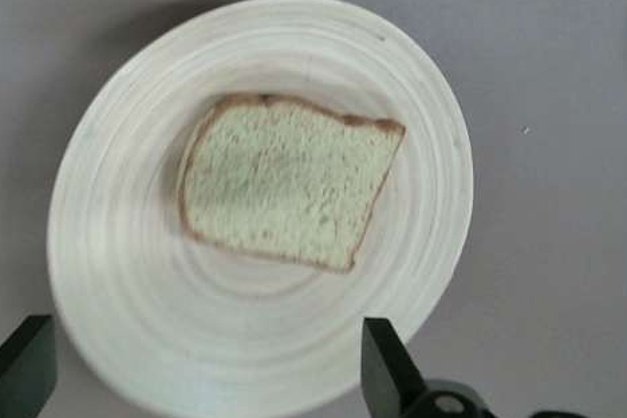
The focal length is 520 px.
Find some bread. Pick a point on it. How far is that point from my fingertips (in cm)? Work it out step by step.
Where the fingertips would meet: at (208, 348), depth ≈ 16.4 cm
Bread: at (283, 176), depth ≈ 34.7 cm
Forward = object depth - fingertip depth = 34.7 - 16.4 = 18.3 cm
Right of the fingertips ≈ 3.8 cm
Down from the fingertips ≈ -4.6 cm
Distance = sqrt(forward^2 + right^2 + down^2) = sqrt(18.3^2 + 3.8^2 + (-4.6)^2) = 19.2 cm
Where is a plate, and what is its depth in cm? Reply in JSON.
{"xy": [212, 336], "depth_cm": 38.1}
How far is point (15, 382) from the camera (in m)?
0.124
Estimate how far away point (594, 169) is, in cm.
49.1
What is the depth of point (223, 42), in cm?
31.3
